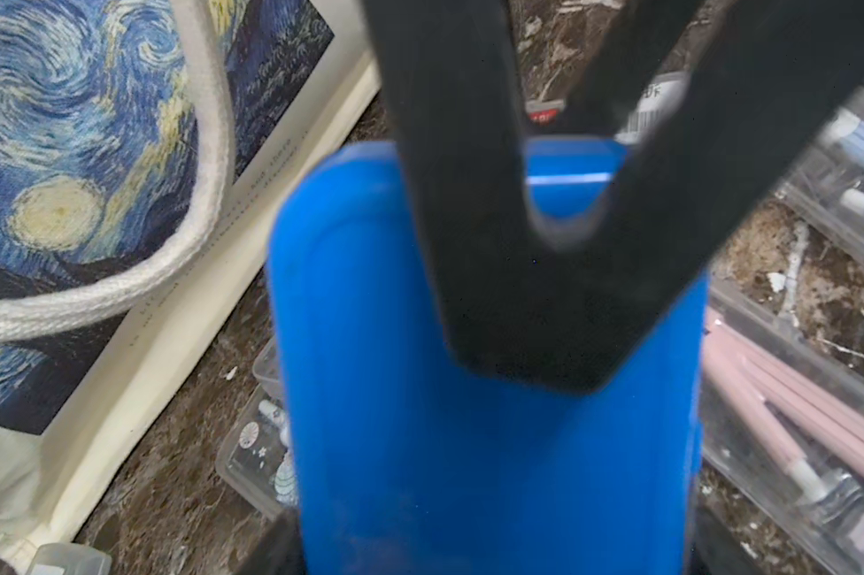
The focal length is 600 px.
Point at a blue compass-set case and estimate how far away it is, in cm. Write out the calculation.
Location: (479, 456)
Edge pixels: (290, 438), (702, 438)
Span in the image = 702 − 290 = 412 px
Real span ≈ 4.8 cm
Depth = focal length × real span / span in the image = 600 × 4.8 / 412 = 7.0 cm
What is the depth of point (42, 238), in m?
0.23
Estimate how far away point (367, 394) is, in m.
0.07
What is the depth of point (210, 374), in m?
0.31
